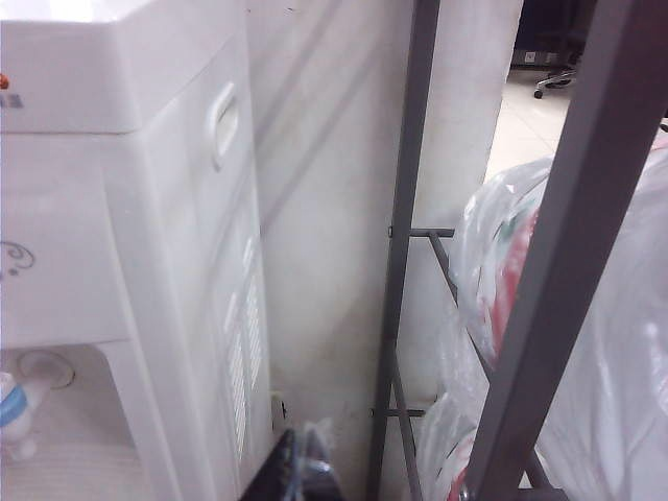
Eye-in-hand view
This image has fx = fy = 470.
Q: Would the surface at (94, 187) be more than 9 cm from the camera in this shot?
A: Yes.
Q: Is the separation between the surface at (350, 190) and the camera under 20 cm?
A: No.
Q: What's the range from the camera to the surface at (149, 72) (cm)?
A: I'd say 18.6 cm.
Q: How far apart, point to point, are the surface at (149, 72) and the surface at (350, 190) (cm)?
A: 33.5 cm
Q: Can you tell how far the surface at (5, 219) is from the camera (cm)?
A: Approximately 18.8 cm.
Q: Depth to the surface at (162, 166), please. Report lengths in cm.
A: Its depth is about 20.2 cm.
